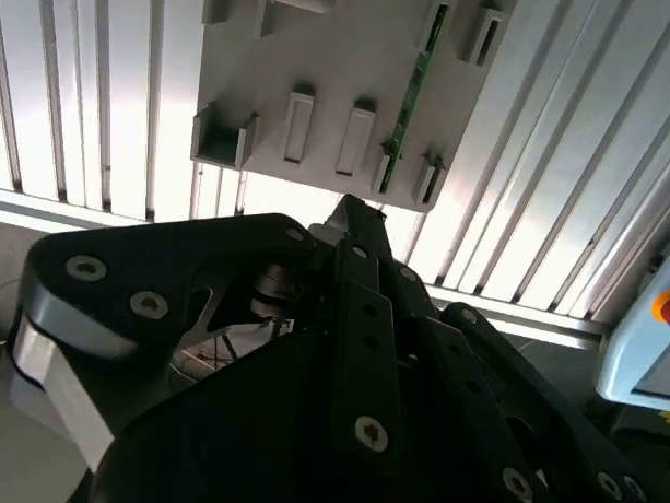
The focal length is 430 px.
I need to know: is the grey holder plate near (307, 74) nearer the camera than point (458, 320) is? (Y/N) N
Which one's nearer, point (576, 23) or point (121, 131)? point (576, 23)
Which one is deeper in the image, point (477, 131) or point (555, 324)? point (555, 324)
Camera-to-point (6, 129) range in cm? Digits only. 35
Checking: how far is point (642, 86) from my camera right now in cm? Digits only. 32
